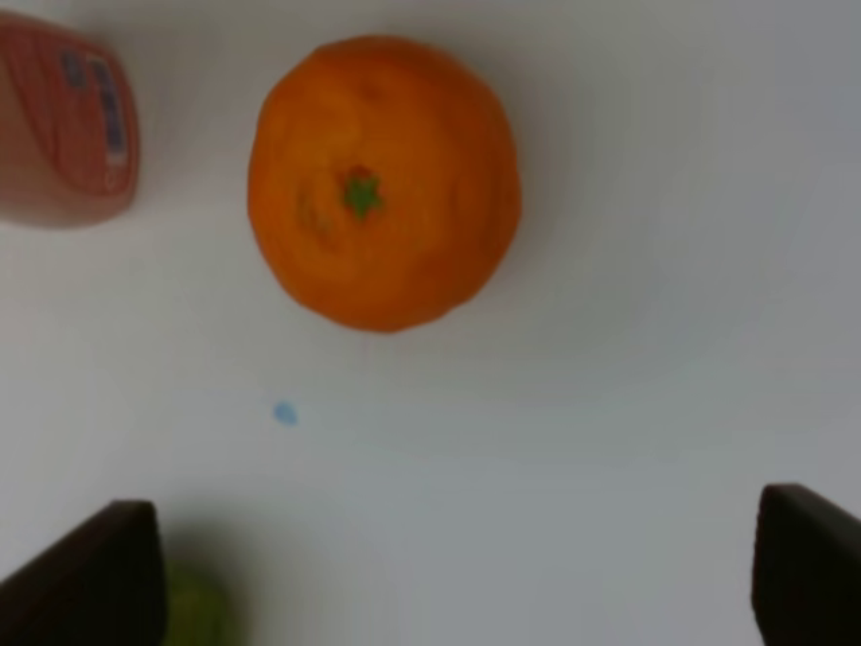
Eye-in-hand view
Robot self-check: advance 300 millimeters in gripper direction; still short of the pink bottle at x=67, y=104? True or false? false
How much should the claw move across and up or down to aim at the pink bottle at x=67, y=104 (millimetres)? Leave out the unit. Count left and up as positive. (+97, +47)
